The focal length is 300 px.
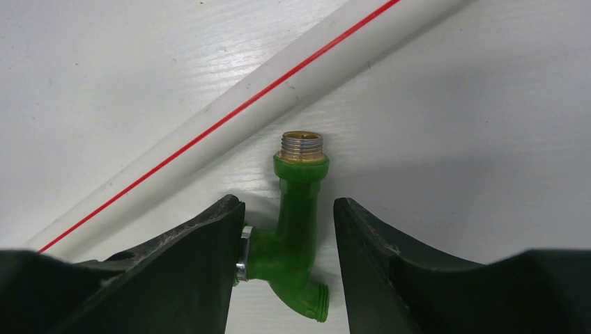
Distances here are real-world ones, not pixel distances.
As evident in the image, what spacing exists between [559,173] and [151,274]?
174mm

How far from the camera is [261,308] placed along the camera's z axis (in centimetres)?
20.1

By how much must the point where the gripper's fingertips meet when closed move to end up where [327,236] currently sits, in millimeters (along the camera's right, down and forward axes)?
(22, 23, 25)

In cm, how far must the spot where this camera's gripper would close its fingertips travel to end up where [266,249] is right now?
2.8

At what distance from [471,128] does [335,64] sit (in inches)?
2.82

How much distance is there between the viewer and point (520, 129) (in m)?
0.138

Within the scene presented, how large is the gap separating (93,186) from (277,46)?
156mm

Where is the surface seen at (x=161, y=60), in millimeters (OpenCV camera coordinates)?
(-74, -59, 168)

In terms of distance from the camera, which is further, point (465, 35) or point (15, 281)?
point (465, 35)

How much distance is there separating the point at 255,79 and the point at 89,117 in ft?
0.389

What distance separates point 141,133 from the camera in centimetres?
18.3

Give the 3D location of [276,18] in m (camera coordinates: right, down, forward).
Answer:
(-0.008, -0.073, 0.149)

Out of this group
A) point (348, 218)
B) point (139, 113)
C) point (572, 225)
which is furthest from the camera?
point (139, 113)

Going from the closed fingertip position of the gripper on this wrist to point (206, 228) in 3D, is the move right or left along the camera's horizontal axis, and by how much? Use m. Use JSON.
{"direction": "left", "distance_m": 0.026}

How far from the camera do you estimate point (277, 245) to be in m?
0.155

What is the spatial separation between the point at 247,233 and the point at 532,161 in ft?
0.468

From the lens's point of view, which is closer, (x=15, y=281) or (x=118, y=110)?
(x=15, y=281)

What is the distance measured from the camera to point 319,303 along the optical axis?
0.543 feet

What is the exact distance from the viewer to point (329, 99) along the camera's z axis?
0.153 m

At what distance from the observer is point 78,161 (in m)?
0.200

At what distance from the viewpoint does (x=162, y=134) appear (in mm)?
180

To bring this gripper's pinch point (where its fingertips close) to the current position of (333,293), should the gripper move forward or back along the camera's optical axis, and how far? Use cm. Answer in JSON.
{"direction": "forward", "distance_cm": 3.6}

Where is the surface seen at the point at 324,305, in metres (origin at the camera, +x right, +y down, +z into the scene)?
(0.017, 0.078, 0.166)

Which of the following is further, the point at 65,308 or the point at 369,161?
the point at 369,161

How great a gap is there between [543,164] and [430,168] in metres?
0.050

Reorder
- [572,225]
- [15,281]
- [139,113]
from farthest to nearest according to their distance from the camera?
[139,113]
[572,225]
[15,281]

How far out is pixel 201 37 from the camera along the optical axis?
16.0cm
